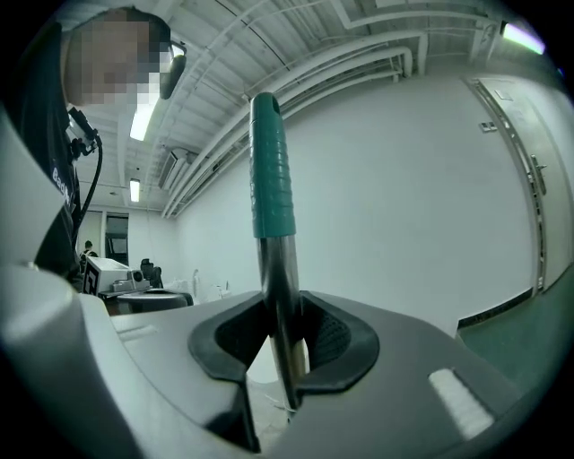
Camera-to-pixel x=230, y=128 range? Answer in m. Round it. Tell me briefly.
Around 1.21m.
Distance from camera: which is greater, the grip near x=270, y=170 or pixel x=198, y=227? Tell me briefly.
Pixel x=198, y=227 is farther.
What's farther from the viewpoint: pixel x=412, y=257 or pixel x=224, y=220? Tell me briefly.
That would be pixel x=224, y=220.
From this vantage point, how far off is the pole near x=279, y=288? Answer in m. Round it. Tell me briefly.
Maybe 0.08m.
dist the grip near x=270, y=170 to the pole near x=279, y=288? Answer in m. Round it. Tell me briefly.
Around 0.07m, point to point.
Which object lies further away from the lens, pixel x=360, y=204 or pixel x=228, y=124? Tell me briefly.
Pixel x=228, y=124, it's more distant.
